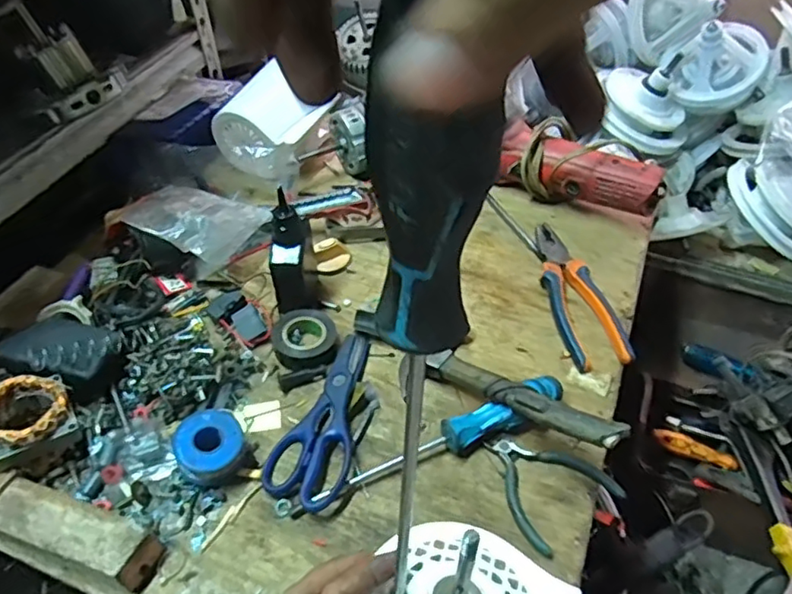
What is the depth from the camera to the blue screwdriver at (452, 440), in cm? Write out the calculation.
Edges: (341, 492), (562, 386)
Physical span parallel to the image plane ≈ 20.5 cm
Span in the image = √((562 − 341)² + (492 − 386)²) = 245 px
Focal length ≈ 600 px
Distance = focal length × physical span / span in the image = 600 × 20.5 / 245 = 50.2 cm
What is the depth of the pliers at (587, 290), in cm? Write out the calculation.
Edges: (554, 231), (620, 363)
Physical span parallel to the image plane ≈ 15.4 cm
Span in the image = √((620 − 554)² + (363 − 231)²) = 148 px
Distance = focal length × physical span / span in the image = 600 × 15.4 / 148 = 62.4 cm
